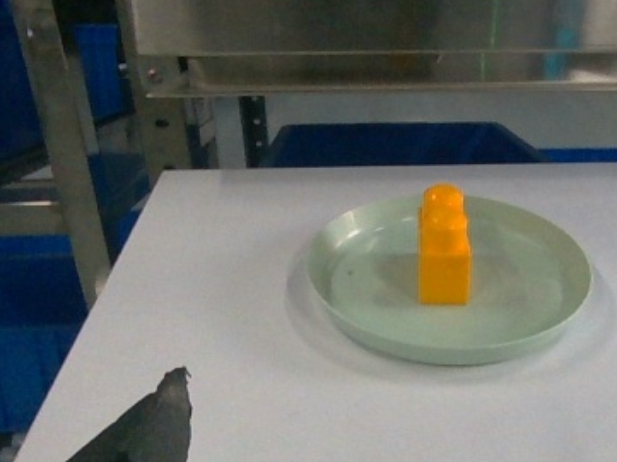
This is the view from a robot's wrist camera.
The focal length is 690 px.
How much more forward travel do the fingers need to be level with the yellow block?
Looks like 26.9 cm.
